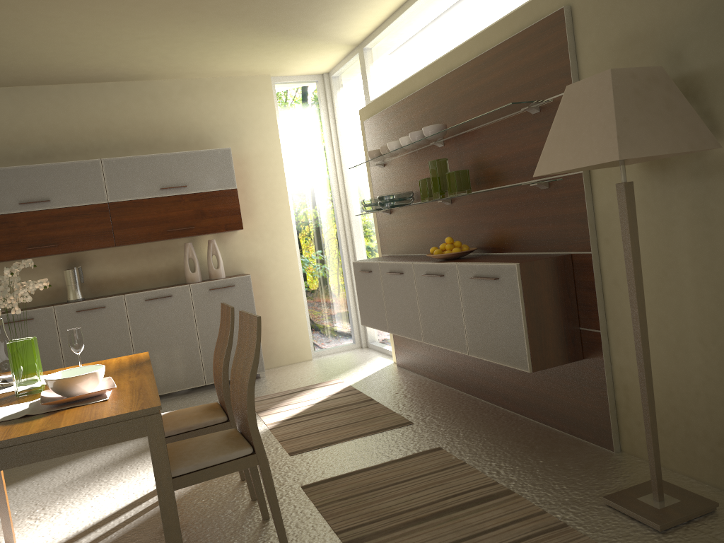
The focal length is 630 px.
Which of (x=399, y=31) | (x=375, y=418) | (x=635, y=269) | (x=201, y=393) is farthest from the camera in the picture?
(x=201, y=393)

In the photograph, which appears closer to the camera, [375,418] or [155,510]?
[155,510]

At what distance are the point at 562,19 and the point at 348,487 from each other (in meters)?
2.59

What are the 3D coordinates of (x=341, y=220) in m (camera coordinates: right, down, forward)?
(-0.22, -0.55, 6.83)

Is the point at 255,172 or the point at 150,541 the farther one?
the point at 255,172

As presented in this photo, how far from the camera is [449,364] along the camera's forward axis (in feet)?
15.8

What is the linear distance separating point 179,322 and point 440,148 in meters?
2.97

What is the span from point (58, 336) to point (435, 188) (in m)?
3.58

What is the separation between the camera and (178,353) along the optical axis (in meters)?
5.83

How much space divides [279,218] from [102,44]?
2.34 m

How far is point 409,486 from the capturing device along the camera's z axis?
10.4ft

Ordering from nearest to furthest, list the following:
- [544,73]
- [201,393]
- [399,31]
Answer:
[544,73] < [399,31] < [201,393]

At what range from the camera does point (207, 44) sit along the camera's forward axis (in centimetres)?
519

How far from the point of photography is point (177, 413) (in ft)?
10.9

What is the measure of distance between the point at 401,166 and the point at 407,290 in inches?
44.6

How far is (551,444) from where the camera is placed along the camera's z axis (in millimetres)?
3457

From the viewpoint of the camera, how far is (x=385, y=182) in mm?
5395

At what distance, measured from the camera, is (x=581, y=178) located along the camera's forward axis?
3.14 m

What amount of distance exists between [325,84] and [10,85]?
2.97m

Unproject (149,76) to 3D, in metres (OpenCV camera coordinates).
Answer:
(-1.99, -1.83, 5.88)

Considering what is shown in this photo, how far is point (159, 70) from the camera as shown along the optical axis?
5.74m

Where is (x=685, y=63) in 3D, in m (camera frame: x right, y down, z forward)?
(1.31, -0.84, 2.53)

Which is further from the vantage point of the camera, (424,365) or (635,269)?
(424,365)
